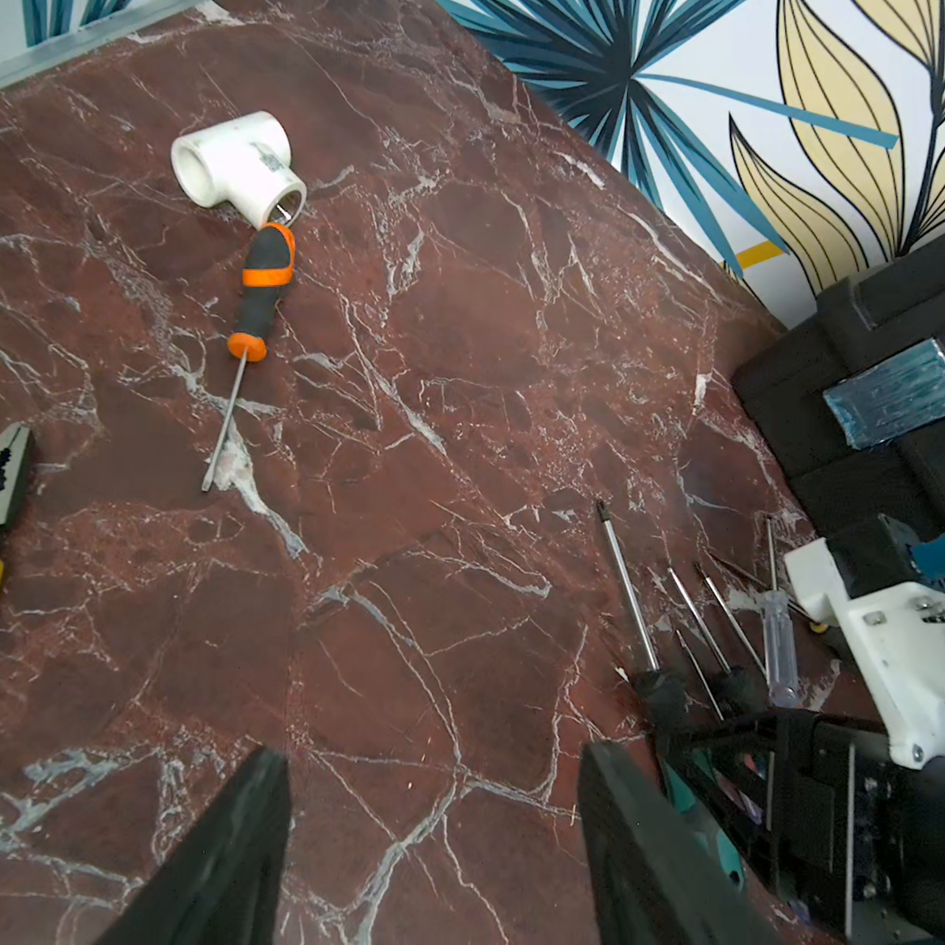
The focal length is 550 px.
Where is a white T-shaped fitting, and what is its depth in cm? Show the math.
Position in the image: (227, 160)
Opposite edges: (188, 195), (290, 162)
Span in the image = √((290 - 188)² + (195 - 162)²) = 107 px
Physical span ≈ 6.1 cm
Distance = focal length · physical span / span in the image = 550 · 6.1 / 107 = 31.4 cm
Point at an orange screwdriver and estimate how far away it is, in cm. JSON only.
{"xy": [270, 258], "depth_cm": 30.2}
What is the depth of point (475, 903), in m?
0.25
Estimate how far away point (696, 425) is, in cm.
43.9
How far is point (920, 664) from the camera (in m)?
0.22
